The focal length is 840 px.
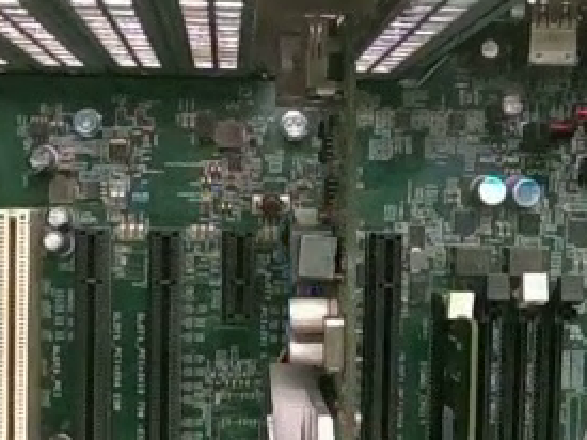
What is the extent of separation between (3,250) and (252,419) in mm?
84

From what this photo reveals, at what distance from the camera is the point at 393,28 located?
0.572 feet

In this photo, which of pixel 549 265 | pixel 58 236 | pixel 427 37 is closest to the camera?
pixel 427 37

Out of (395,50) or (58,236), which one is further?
(58,236)

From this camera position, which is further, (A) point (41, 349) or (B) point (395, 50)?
(A) point (41, 349)

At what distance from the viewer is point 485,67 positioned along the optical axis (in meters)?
0.24

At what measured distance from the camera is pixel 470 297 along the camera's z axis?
223 mm

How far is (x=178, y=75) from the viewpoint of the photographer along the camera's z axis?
23.7 cm

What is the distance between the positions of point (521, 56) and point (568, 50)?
16mm

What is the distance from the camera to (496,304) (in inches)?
8.98

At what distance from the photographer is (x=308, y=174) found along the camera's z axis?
0.787 ft

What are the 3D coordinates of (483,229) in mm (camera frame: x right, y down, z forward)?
(54, 3, 244)

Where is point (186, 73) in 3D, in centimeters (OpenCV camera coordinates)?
(-3.0, -4.1, 23.3)

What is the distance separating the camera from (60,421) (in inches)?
9.21

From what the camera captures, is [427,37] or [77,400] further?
[77,400]

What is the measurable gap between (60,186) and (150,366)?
5.7cm

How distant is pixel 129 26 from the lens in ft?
0.56

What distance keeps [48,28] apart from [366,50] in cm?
7.2

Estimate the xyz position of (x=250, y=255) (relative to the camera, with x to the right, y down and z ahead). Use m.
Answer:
(-0.012, 0.010, 0.232)

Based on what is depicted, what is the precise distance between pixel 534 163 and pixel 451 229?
0.03 m

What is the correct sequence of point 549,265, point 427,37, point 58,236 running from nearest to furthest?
1. point 427,37
2. point 58,236
3. point 549,265

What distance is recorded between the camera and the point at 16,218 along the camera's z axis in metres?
0.22
